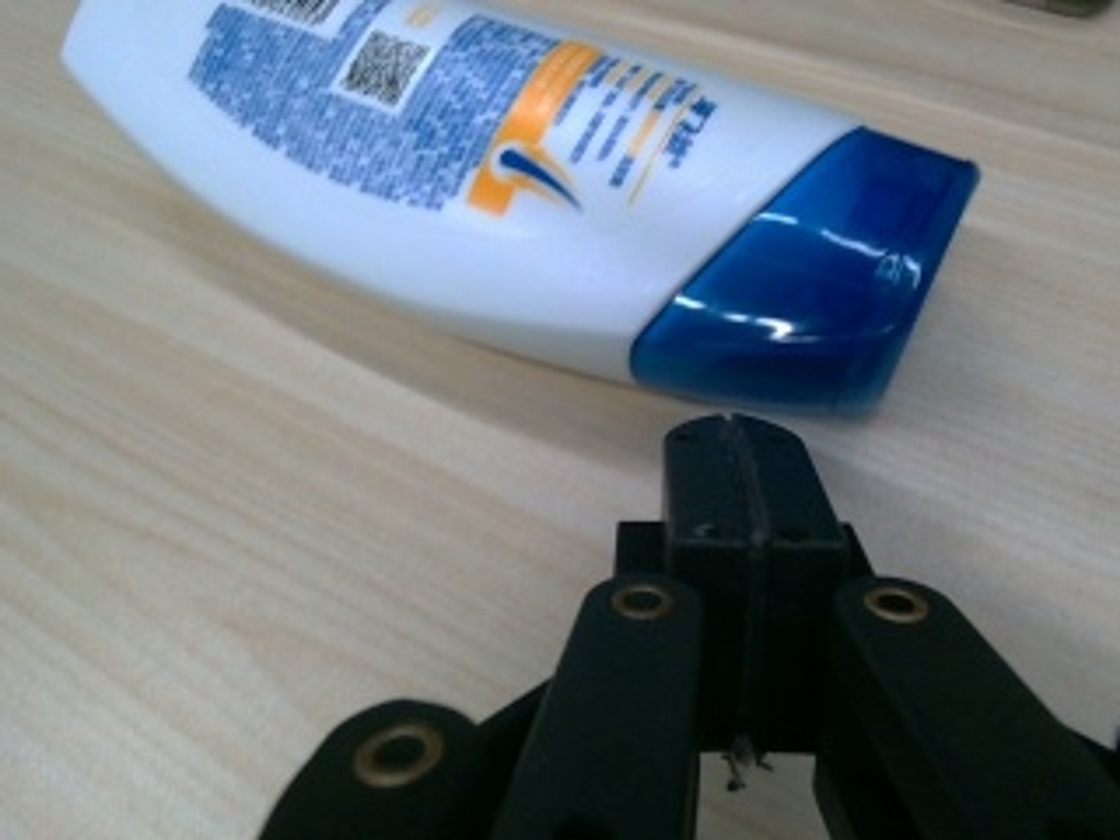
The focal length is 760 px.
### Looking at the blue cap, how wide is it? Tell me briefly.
Edge to edge, the blue cap spans 2.9 centimetres.

